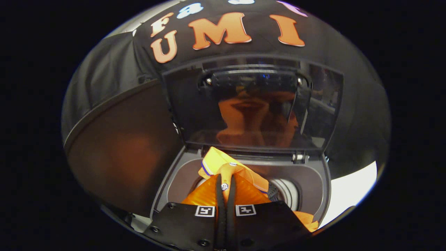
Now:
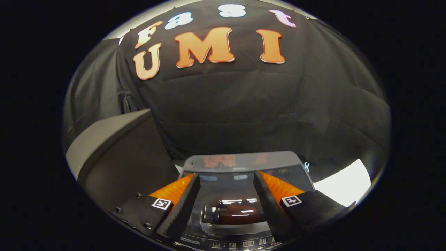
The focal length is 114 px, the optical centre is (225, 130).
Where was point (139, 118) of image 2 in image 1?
[142, 87]
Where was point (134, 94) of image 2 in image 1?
[154, 76]
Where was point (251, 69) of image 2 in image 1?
[270, 49]
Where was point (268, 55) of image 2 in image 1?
[286, 37]
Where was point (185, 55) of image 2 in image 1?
[201, 38]
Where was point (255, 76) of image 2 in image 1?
[275, 56]
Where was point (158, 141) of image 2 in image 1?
[161, 110]
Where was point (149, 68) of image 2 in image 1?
[167, 52]
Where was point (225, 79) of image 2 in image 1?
[244, 59]
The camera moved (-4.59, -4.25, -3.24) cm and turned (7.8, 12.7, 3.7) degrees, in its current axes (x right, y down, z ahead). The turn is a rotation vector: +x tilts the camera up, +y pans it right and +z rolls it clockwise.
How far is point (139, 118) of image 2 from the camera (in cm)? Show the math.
Match in image 1: (142, 87)
Lens distortion: too large to triangulate
Depth by eye: about 17.5 cm
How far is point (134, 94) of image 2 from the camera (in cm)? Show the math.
Match in image 1: (154, 76)
Lens distortion: too large to triangulate
Depth by eye: about 76.9 cm
